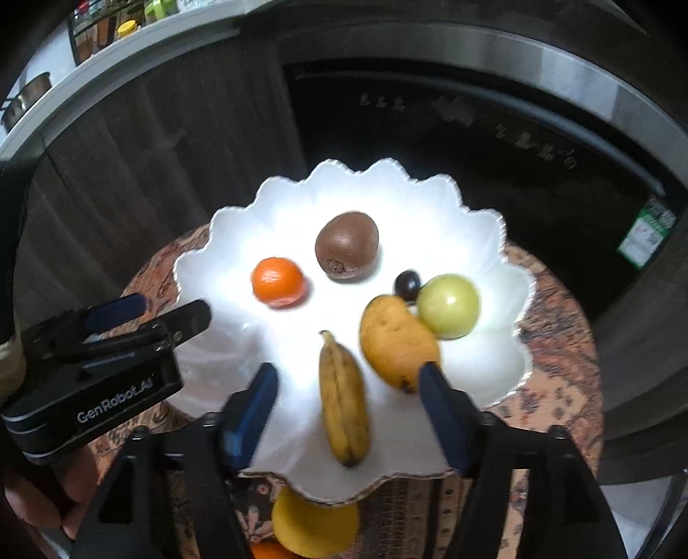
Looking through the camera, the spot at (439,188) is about 21.9 cm away.
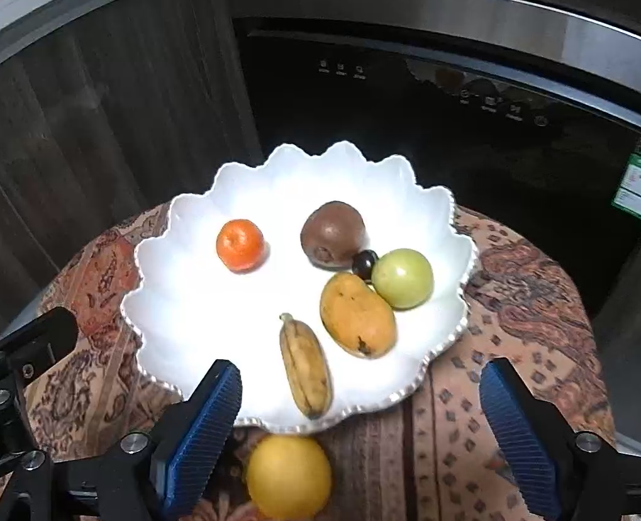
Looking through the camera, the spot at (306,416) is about 23.8 cm away.
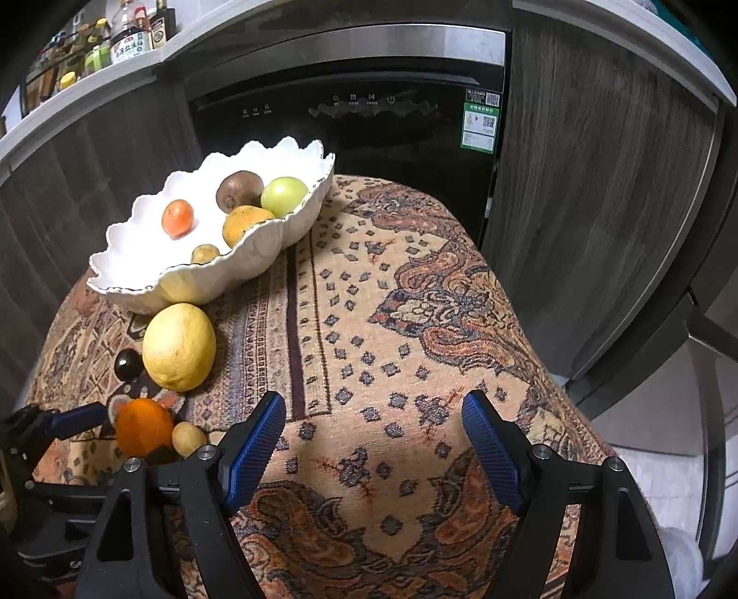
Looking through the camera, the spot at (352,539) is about 10.9 cm away.
